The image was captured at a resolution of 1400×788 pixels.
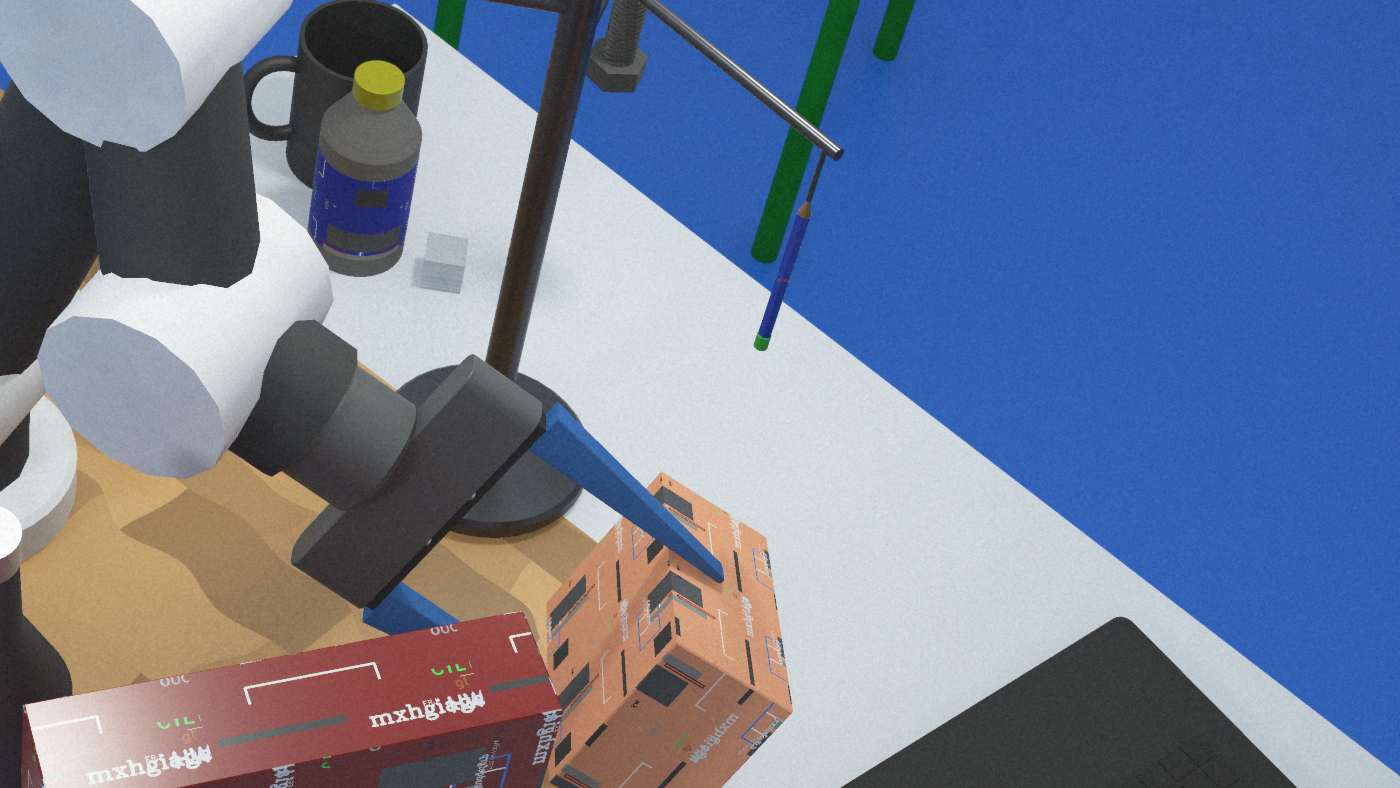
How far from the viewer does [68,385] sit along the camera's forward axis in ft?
3.772

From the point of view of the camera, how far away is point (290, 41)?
105.04 inches

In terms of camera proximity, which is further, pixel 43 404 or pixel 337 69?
pixel 337 69

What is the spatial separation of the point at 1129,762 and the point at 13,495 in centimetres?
64.4

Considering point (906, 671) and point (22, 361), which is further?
point (906, 671)

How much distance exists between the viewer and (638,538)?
1.293 metres

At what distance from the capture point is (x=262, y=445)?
1.167 meters

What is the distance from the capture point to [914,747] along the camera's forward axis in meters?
1.426

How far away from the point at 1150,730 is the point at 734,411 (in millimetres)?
324

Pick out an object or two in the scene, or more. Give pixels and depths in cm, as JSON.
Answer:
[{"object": "bottle", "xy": [365, 174], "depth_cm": 152.8}, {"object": "pencil", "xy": [783, 277], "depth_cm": 122.1}]

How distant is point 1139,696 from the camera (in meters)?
1.484

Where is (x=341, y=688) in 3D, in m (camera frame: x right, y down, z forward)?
(-0.146, 0.120, 1.035)

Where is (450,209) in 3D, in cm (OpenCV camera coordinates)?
(-16.3, -12.0, 165.0)

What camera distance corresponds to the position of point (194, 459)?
45.28 inches

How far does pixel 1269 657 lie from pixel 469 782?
1461 millimetres

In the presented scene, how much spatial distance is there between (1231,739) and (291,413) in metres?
0.620

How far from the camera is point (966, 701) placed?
147.0 centimetres
